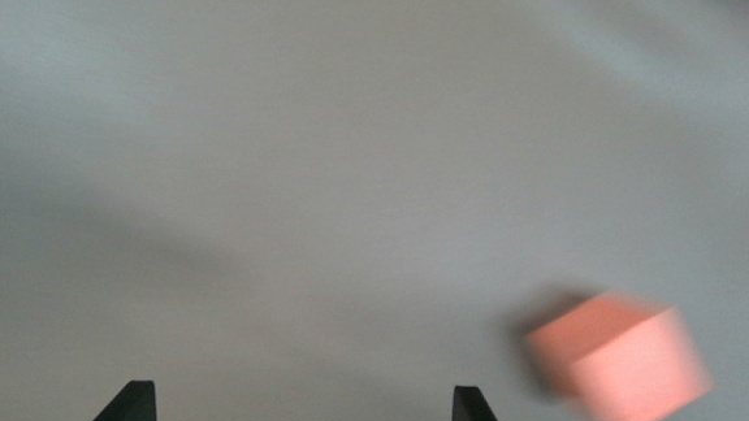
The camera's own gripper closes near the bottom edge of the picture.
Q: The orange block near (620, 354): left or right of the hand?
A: Should be right.
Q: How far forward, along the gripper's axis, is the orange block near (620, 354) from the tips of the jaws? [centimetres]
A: Roughly 14.3 centimetres.
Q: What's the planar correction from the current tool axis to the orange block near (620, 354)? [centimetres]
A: Move 18.6 centimetres right and 3.1 centimetres down.
